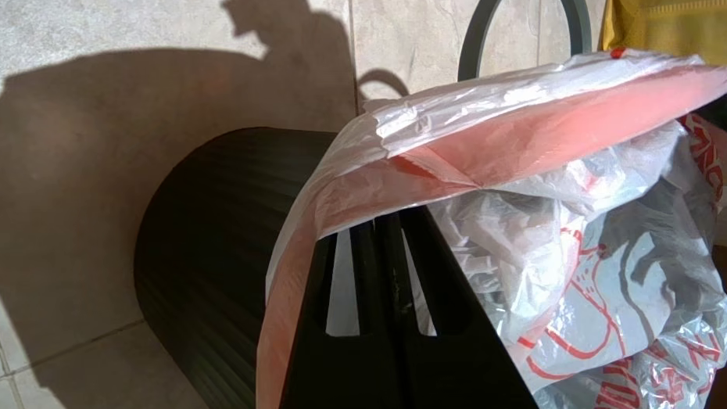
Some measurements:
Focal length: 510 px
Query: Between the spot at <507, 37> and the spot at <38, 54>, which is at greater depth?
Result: spot at <507, 37>
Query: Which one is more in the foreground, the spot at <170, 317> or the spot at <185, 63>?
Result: spot at <170, 317>
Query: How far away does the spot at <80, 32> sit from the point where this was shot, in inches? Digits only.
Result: 11.5
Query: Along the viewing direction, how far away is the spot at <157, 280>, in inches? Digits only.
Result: 12.0
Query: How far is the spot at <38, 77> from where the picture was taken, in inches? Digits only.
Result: 11.2
